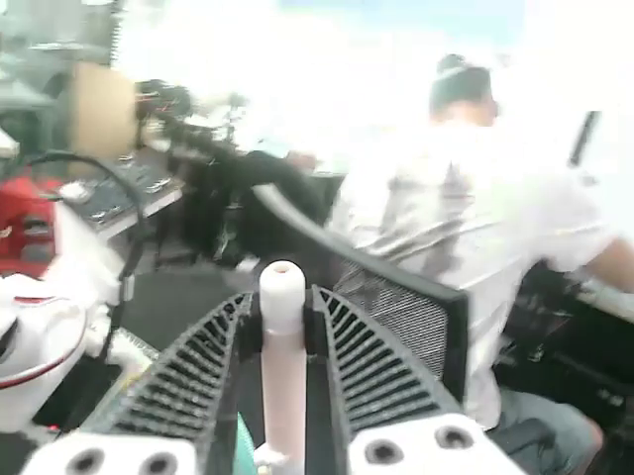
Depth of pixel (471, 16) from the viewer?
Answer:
2.06 metres
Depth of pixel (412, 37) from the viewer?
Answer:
2.19 metres
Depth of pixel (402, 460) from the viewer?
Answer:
0.07 metres
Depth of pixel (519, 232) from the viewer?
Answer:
0.67 metres
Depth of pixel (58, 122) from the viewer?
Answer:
2.23 metres
